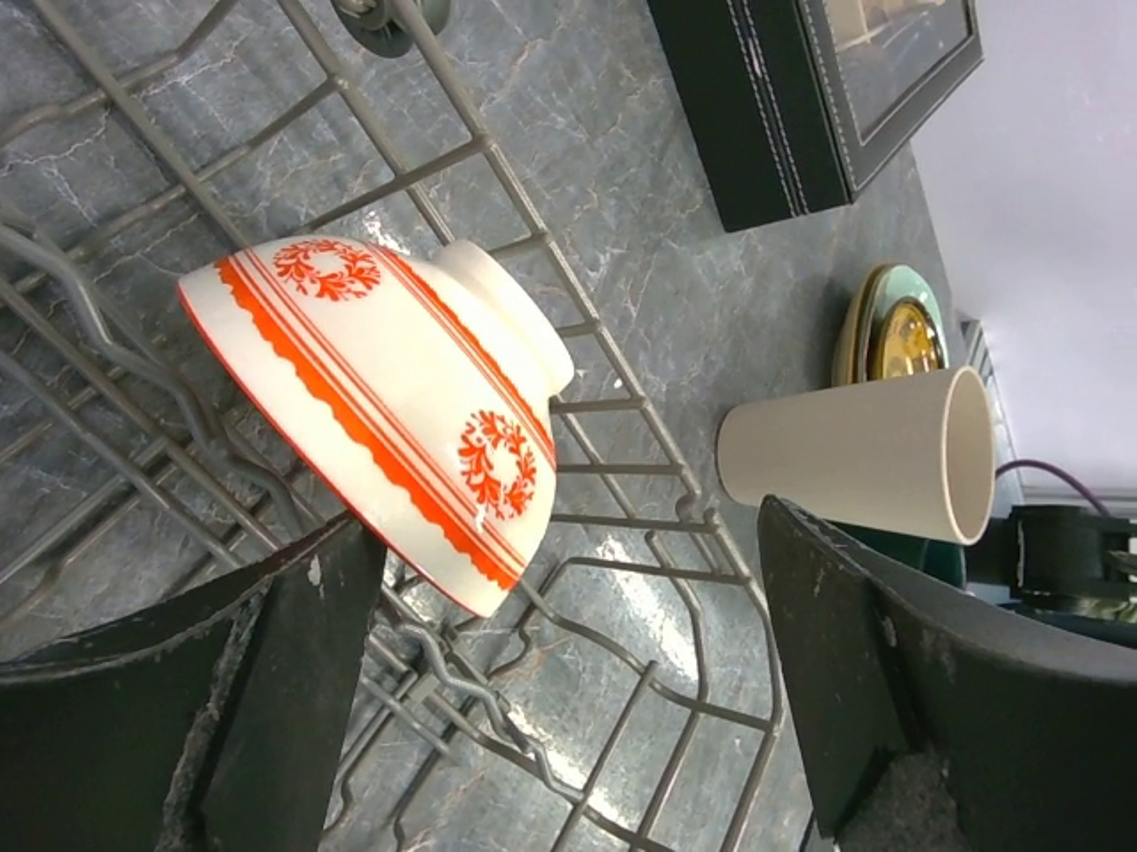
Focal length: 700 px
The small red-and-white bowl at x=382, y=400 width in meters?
around 0.087 meters
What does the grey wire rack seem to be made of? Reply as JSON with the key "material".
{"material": "metal"}
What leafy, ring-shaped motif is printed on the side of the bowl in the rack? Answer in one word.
Wreath
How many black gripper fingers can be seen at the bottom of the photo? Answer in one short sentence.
There are two black gripper fingers.
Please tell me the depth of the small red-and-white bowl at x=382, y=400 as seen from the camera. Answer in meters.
around 0.136 meters
